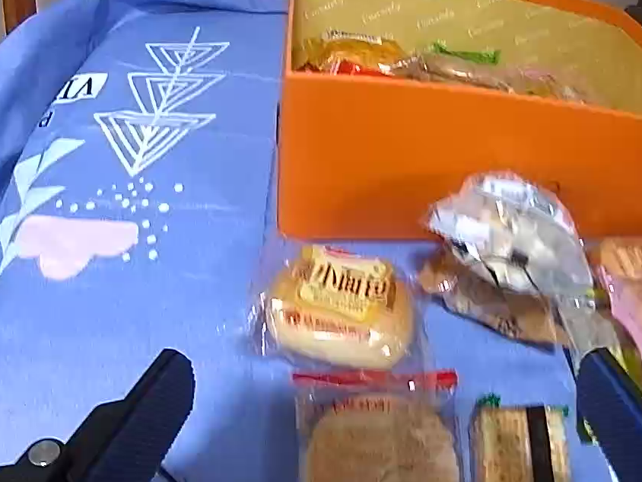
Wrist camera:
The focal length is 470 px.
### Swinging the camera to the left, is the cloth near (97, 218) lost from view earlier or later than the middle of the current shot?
Later

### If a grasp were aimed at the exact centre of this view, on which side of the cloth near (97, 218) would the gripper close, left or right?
Right

